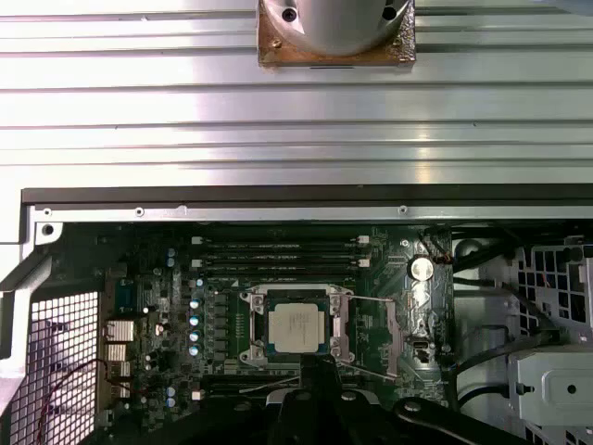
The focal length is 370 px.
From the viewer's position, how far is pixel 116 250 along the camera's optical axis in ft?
0.99

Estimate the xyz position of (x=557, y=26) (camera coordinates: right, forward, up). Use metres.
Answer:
(0.143, 0.199, 0.110)

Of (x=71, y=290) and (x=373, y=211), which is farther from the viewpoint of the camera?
(x=71, y=290)

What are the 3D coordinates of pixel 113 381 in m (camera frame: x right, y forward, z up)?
(-0.162, 0.320, -0.136)

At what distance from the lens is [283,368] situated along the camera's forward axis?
33.5 cm

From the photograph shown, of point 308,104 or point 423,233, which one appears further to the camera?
point 423,233

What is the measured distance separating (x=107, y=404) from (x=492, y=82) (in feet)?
1.26

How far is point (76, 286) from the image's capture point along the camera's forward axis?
27.1cm

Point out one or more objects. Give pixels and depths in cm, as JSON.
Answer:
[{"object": "cpu cover", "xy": [340, 326], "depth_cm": 33.4}]

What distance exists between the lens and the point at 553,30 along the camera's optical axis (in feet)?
0.65

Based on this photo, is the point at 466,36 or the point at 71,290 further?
the point at 71,290

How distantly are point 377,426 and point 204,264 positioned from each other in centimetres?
26.6

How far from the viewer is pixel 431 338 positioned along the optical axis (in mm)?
332

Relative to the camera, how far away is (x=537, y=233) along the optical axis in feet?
1.02

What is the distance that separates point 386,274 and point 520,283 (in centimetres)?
12.7

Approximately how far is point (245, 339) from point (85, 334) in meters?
0.13

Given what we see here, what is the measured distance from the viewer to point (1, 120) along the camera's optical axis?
0.683ft

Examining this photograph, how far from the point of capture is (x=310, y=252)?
0.34m
